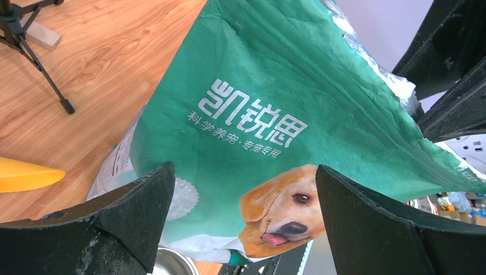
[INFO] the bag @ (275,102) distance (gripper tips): 0.048 m
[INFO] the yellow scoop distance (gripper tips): 0.263 m
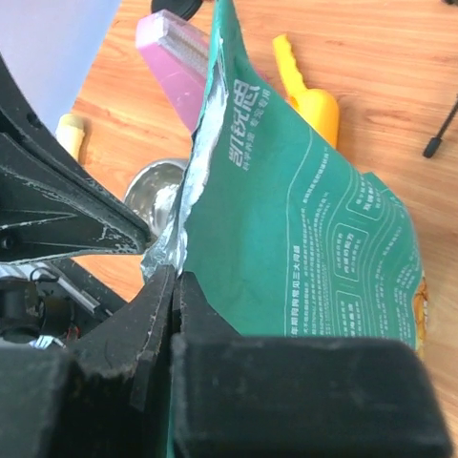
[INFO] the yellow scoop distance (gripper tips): 0.380 m
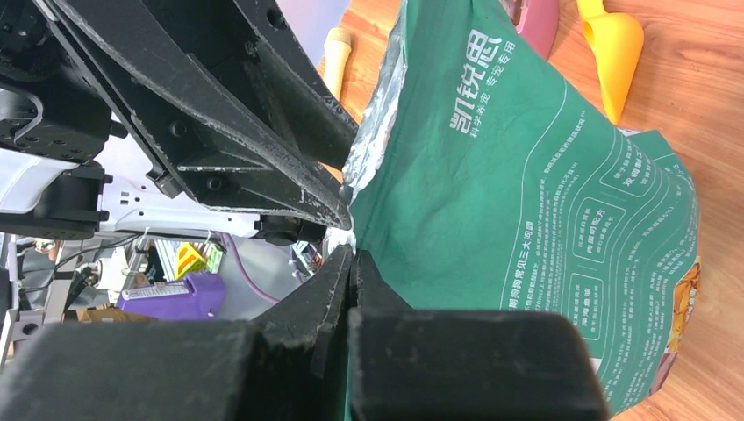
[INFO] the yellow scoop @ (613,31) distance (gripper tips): 0.374 m
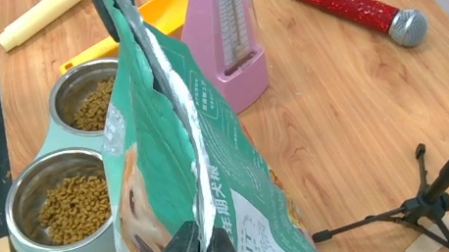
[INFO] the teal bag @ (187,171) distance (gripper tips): 0.025 m
